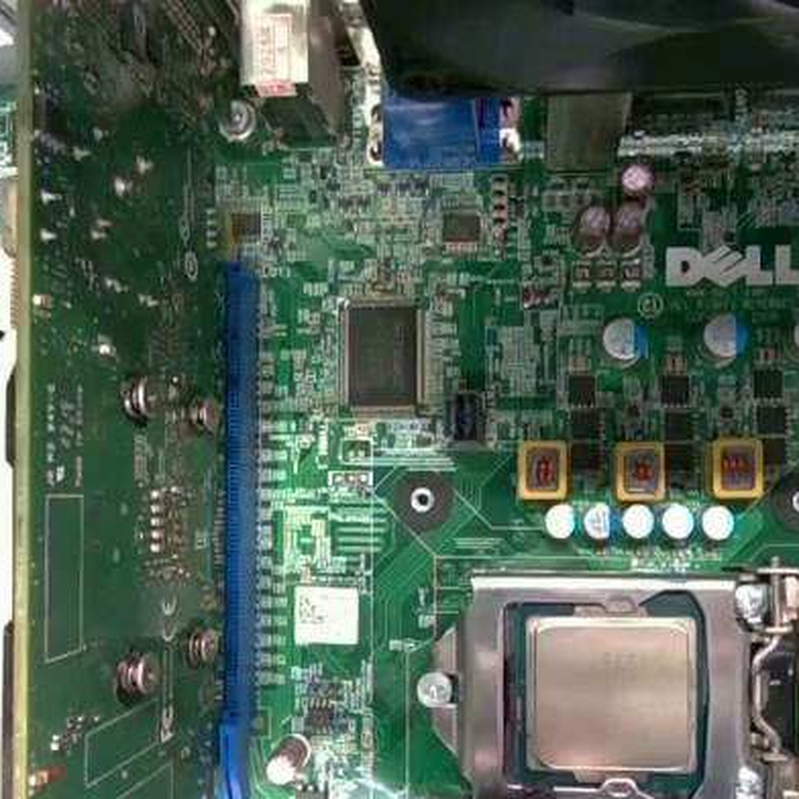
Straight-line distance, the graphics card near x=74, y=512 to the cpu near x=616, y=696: 0.10 m.
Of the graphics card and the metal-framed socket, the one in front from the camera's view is the graphics card.
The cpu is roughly 0.03 m across.
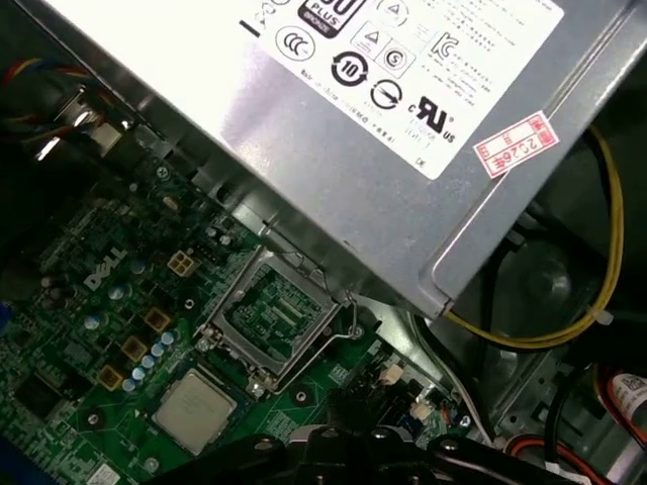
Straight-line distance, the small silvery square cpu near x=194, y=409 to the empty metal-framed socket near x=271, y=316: 0.06 m.
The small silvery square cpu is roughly 0.03 m across.
